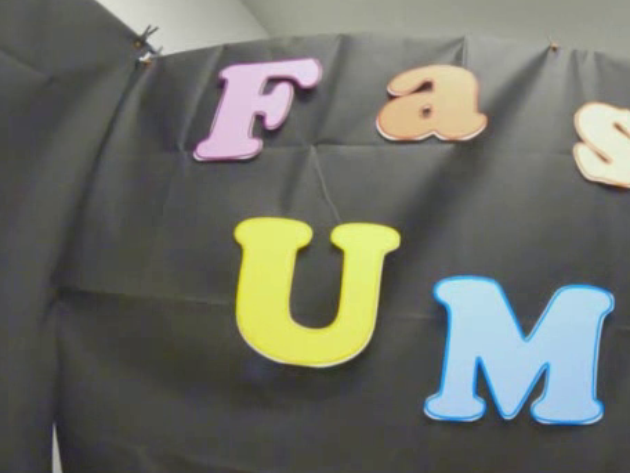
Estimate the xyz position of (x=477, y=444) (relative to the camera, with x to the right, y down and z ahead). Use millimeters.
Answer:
(302, 458, 723)

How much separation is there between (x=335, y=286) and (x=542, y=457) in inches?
22.95

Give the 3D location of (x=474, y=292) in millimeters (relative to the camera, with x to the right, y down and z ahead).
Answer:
(309, 121, 808)

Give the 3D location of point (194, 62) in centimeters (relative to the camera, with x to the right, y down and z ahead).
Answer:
(-39.5, -60.1, 122.5)

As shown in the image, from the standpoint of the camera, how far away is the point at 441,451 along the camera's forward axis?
739mm

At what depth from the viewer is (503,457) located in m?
0.70

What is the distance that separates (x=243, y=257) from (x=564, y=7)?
7.682 feet

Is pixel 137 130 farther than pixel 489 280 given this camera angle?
Yes

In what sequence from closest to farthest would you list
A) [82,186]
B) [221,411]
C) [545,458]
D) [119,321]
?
[545,458] → [221,411] → [119,321] → [82,186]

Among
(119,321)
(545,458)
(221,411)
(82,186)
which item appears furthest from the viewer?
(82,186)

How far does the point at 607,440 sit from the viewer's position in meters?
0.64

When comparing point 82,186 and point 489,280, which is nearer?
point 489,280

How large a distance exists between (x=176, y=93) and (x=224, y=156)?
1.109ft

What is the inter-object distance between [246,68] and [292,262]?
65.6 centimetres

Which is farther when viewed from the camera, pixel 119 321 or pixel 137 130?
pixel 137 130

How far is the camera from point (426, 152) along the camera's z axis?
928 millimetres

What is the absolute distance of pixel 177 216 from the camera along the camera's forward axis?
1028 mm

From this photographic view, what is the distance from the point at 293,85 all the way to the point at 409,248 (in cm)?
59.8

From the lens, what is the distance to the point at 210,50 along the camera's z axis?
4.058 ft

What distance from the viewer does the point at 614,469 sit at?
60.9cm

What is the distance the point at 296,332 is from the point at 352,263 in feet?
0.64

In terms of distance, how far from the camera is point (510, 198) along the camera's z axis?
2.760 feet

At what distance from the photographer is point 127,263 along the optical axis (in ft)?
3.32
